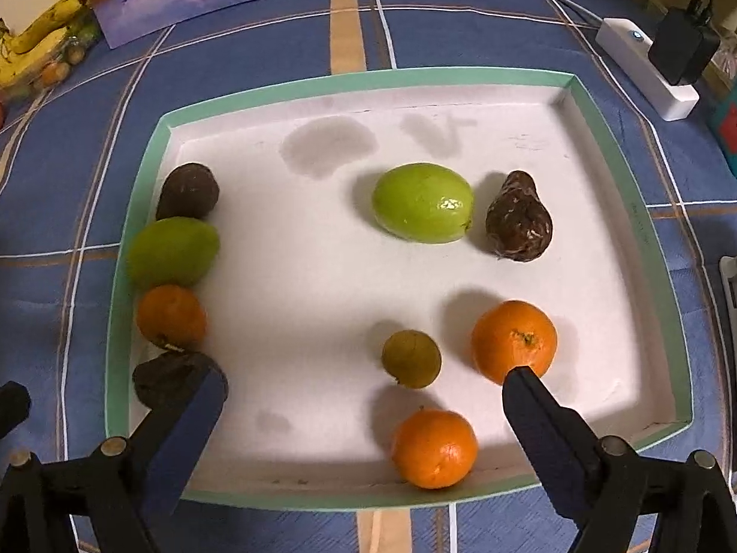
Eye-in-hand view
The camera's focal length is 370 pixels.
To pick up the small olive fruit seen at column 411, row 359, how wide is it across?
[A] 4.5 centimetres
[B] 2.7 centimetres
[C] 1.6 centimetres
B
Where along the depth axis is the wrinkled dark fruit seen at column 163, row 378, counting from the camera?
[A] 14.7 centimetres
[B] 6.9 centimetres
A
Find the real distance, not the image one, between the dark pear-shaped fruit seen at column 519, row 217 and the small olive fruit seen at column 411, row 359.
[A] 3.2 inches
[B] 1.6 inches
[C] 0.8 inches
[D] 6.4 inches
A
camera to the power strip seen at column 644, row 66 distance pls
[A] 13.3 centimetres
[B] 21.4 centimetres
B
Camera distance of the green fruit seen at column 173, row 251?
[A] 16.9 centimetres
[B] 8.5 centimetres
A
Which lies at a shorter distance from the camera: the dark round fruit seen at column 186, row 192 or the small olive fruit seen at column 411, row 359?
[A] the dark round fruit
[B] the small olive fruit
B
